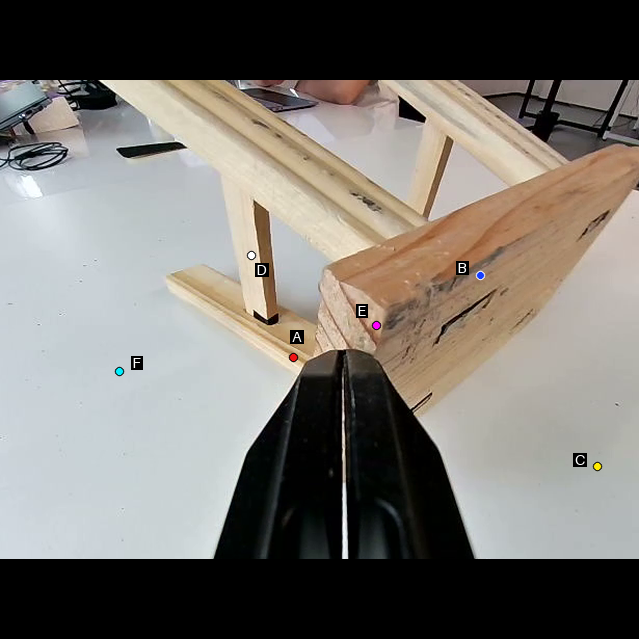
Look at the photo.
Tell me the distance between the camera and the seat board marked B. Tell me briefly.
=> 11.6 cm.
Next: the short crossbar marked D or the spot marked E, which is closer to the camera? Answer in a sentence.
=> The spot marked E is in front.
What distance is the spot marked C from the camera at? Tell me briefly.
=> Looks like 17.5 cm.
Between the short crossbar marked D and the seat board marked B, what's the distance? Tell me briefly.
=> Around 13.5 cm, point to point.
